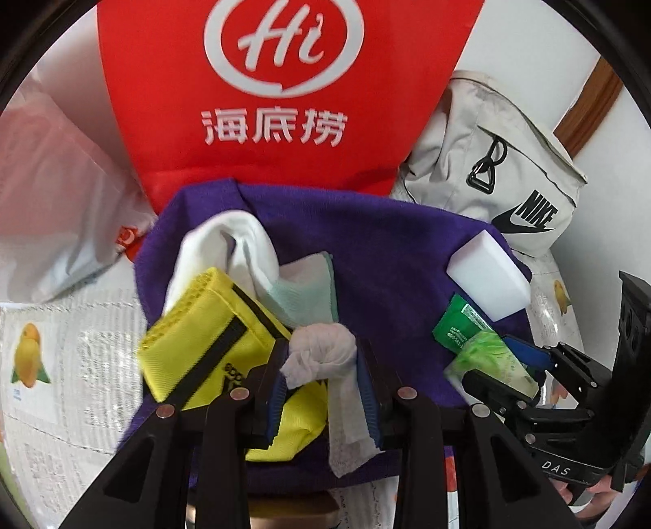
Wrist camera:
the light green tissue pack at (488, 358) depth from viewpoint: 150 millimeters
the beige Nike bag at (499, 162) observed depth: 187 millimeters
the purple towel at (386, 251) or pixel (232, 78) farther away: the purple towel at (386, 251)
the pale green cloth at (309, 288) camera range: 156 millimeters
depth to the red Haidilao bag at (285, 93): 116 millimeters
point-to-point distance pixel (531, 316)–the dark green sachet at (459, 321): 161 millimeters
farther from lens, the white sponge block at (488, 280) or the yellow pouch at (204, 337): the white sponge block
